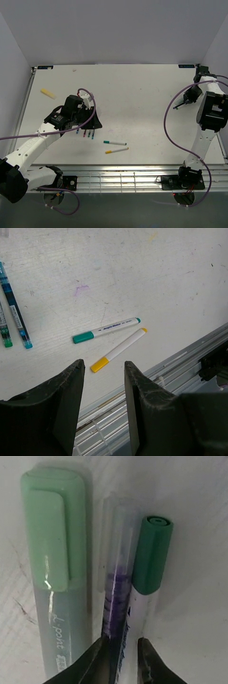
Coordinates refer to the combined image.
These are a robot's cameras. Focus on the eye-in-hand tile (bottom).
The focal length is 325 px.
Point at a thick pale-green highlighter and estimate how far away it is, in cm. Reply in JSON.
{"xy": [55, 626], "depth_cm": 14.9}
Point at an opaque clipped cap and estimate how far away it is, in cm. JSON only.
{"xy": [50, 531], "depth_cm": 11.9}
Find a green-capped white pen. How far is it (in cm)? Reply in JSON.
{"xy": [129, 634], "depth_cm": 15.2}
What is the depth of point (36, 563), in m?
0.129
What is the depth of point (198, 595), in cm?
14.6
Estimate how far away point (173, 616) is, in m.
0.155
